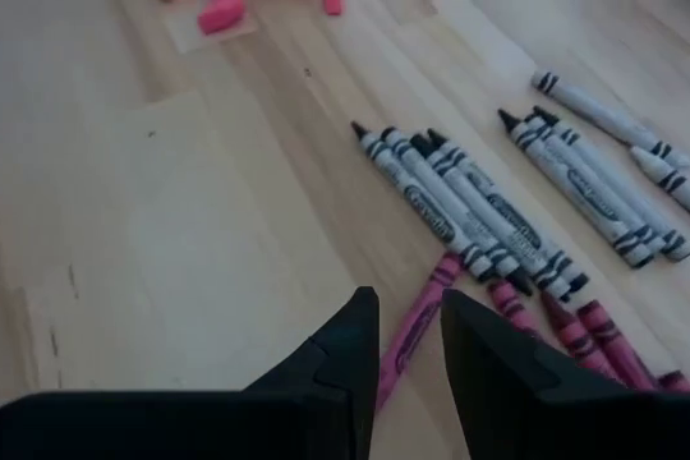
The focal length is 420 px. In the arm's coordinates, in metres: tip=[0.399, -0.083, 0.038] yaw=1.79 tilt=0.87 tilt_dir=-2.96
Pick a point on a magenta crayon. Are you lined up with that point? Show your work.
Magenta crayon: pixel (412, 325)
Going straight down, the gripper lands at: (399, 344)
Offset right in the picture: about 0.005 m
Offset up in the picture: about 0.007 m
Picture right, in the arm's axes = (cos(yaw), sin(yaw)) = (cos(1.79), sin(1.79)) = (-0.217, 0.976)
Picture up, in the arm's axes = (-sin(yaw), cos(yaw)) = (-0.976, -0.217)
Move = offset right * picture right + offset up * picture up = 0.005 * (-0.217, 0.976) + 0.007 * (-0.976, -0.217) = (-0.008, 0.003) m
Target = tip + move = (0.399, -0.083) + (-0.008, 0.003) = (0.391, -0.080) m
Distance to move = sqrt((-0.008)^2 + 0.003^2) = 0.009 m
Lined up (within 0.02 m)? 0.009 < 0.02, so yes
